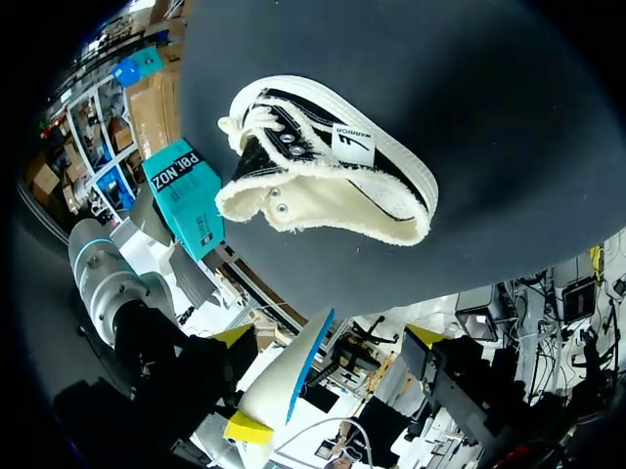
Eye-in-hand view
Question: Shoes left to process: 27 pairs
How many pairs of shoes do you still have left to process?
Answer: I still have 27 pairs of shoes left to process.

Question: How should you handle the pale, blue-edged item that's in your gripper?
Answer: Grip it gently but firmly by its sides so that it neither bends nor slips out.

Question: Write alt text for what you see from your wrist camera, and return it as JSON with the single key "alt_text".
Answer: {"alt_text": "Fisheye view of a black and cream fleece-lined shoe on a dark table, with a gripper holding a pale, blue-edged item and a cluttered workshop behind."}

Question: How far does the camera sit from the teal box located at (187, 191)? [mm] Roughly is fine.
Answer: About 377 millimetres.

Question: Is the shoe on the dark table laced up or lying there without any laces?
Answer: Laced up

